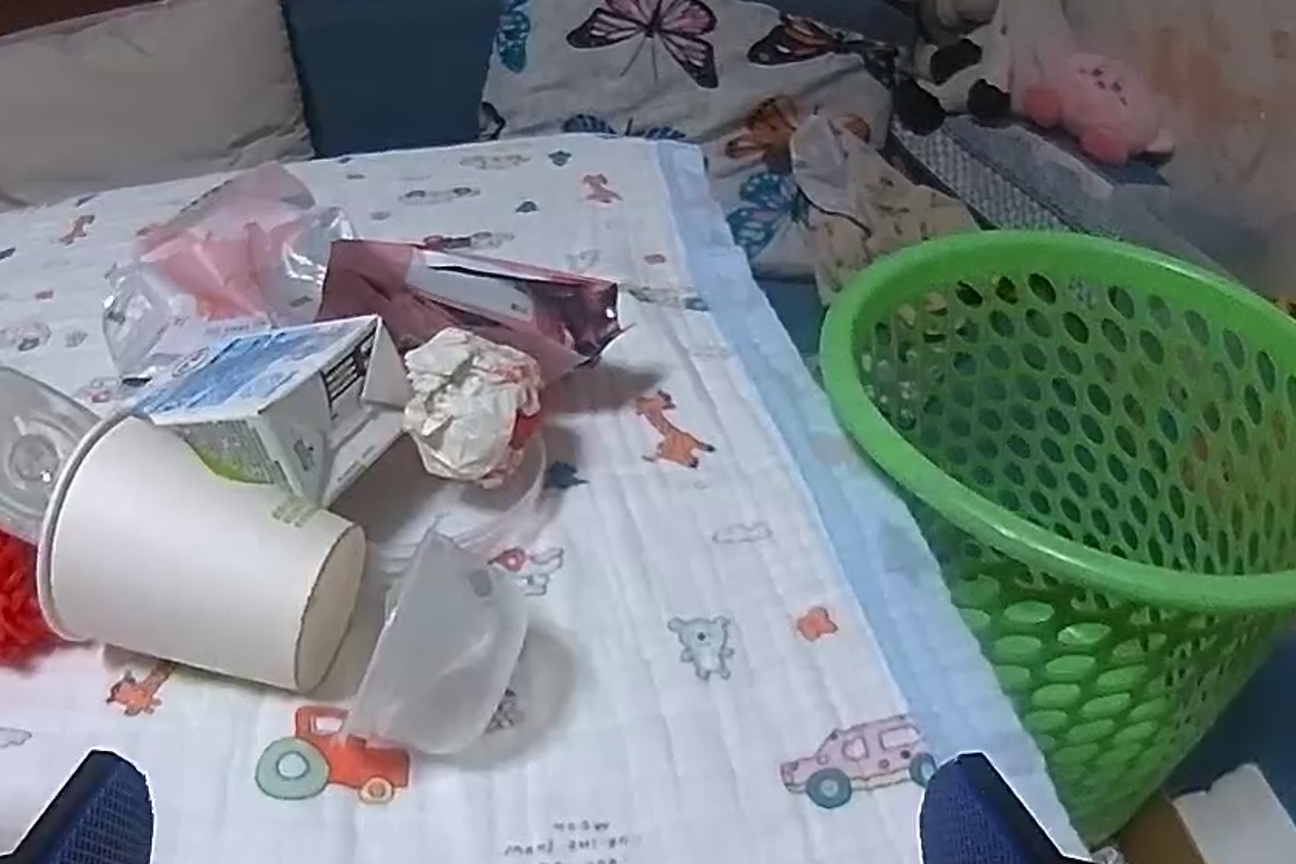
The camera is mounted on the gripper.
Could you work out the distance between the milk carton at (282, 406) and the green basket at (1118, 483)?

Just about 0.459m.

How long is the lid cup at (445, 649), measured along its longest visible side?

0.055m, roughly.

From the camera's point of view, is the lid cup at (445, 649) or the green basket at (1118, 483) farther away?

The green basket is the more distant one.

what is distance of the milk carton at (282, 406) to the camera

Roughly 0.284m.

